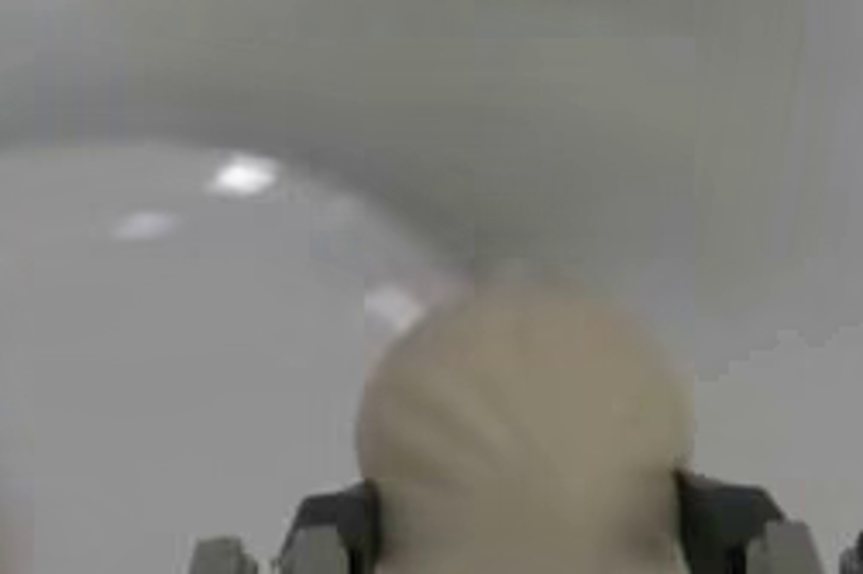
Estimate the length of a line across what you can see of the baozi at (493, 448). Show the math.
Physical span ≈ 6.6 cm
Edges: (359, 448), (689, 448)
Apparent span = 689 - 359 = 330 px
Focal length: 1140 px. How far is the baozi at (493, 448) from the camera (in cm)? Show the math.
Depth = focal length × physical span / apparent span = 1140 × 6.6 / 330 = 22.8 cm
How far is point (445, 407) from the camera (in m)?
0.22
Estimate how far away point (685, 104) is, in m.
0.47
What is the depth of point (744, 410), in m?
0.48
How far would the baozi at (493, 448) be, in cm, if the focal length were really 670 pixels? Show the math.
Depth = focal length × physical span / apparent span = 670 × 6.6 / 330 = 13.4 cm
